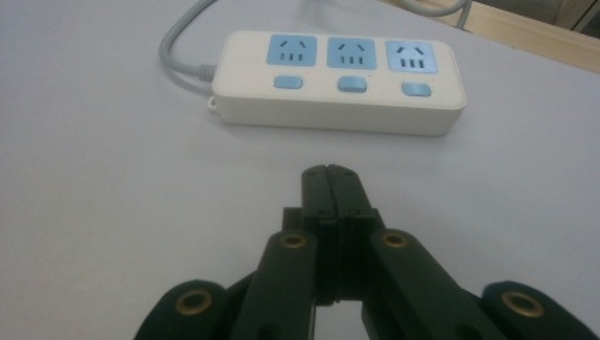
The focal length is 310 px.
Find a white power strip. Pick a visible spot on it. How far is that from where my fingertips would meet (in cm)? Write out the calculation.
Where the fingertips would meet: pixel (323, 193), depth ~ 11.2 cm
White power strip: pixel (300, 81), depth ~ 20.1 cm
Ahead = object depth - fingertip depth = 20.1 - 11.2 = 8.9 cm
Right of the fingertips ~ -0.8 cm
Down from the fingertips ~ -6.7 cm
Total distance = sqrt(ahead**2 + right**2 + down**2) = sqrt(8.9**2 + (-0.8)**2 + (-6.7)**2) = 11.2 cm
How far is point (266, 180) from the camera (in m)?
0.196
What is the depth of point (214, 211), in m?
0.185
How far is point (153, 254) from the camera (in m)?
0.171
